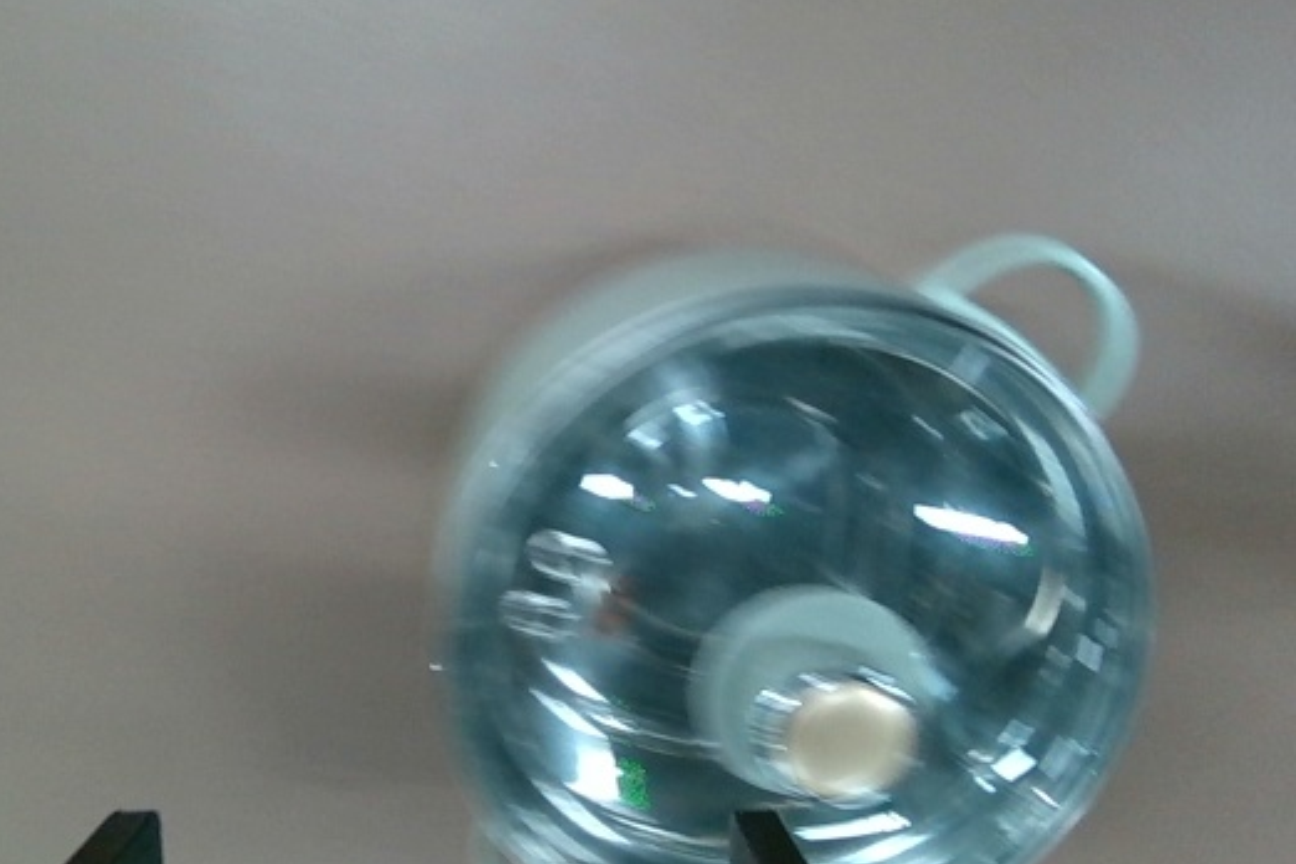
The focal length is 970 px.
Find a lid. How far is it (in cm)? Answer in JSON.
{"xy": [845, 631], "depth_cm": 28.6}
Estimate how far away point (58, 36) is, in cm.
39.5
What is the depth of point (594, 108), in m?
0.406
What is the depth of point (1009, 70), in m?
0.402
